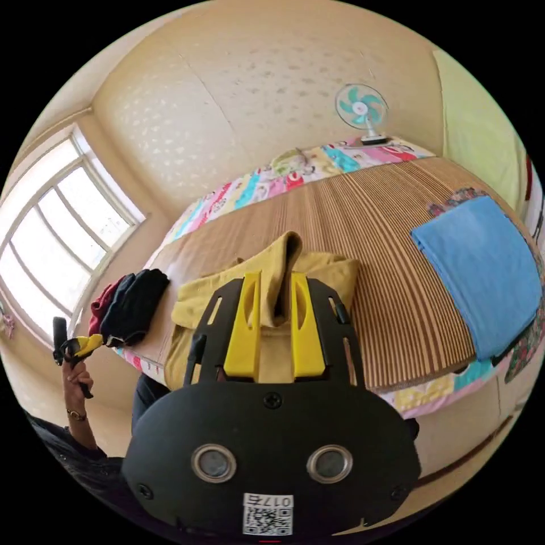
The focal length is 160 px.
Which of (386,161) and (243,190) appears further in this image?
(243,190)

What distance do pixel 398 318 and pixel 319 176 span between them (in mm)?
887

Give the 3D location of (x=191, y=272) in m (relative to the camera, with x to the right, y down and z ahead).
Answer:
(-0.422, -0.026, 0.760)

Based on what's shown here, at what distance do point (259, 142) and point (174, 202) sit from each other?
1.46 m

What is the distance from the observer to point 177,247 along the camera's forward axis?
1121 millimetres

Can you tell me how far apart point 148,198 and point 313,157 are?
2.29 metres

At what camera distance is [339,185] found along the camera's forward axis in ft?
2.16

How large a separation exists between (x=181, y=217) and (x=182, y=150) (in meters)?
0.85

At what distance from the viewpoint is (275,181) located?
105.0cm

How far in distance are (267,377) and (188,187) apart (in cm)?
224.1

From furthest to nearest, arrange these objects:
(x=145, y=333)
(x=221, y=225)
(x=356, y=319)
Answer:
(x=221, y=225)
(x=145, y=333)
(x=356, y=319)

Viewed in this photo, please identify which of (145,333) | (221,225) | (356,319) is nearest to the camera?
(356,319)

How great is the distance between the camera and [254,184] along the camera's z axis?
1220 mm

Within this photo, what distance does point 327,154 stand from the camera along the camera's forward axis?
1039 millimetres

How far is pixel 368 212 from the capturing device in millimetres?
477

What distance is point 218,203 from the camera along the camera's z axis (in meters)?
1.30

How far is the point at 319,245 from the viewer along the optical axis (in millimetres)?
488

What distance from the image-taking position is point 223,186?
164.9 cm

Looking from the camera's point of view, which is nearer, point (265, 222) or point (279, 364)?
point (279, 364)

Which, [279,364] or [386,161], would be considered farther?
[386,161]

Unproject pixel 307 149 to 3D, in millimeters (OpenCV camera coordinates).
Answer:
(341, -1271, 1257)

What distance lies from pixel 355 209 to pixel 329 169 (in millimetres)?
535

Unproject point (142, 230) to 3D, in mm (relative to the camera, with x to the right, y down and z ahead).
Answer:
(-1786, -636, 1693)
